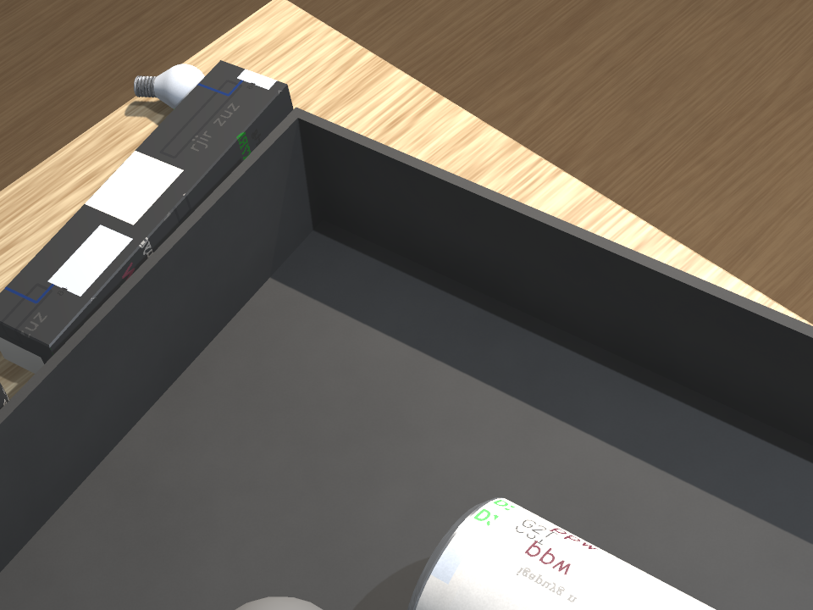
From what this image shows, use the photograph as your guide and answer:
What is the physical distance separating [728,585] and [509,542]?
11.3 centimetres

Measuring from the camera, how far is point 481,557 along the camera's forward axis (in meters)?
0.56

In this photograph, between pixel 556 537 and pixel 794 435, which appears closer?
pixel 556 537

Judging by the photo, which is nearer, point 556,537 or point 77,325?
point 556,537

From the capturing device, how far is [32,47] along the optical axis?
189.1cm

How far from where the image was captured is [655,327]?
26.19 inches

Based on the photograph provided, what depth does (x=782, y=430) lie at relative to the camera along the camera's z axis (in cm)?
66.3

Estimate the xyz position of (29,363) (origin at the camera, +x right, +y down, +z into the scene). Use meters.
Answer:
(-0.181, 0.028, 0.731)

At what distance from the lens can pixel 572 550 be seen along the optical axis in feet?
1.85

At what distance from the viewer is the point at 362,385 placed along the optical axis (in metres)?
0.71

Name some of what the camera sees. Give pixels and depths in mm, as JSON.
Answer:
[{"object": "bulb", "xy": [169, 84], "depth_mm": 824}]

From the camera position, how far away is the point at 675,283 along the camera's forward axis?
2.078 feet

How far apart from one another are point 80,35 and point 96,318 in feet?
4.30

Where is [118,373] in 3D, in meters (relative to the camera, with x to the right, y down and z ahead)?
(-0.128, 0.030, 0.681)

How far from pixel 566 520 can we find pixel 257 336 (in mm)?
179

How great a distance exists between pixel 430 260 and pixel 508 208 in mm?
81

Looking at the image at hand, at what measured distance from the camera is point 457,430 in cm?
68.4

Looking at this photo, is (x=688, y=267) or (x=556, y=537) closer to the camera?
(x=556, y=537)
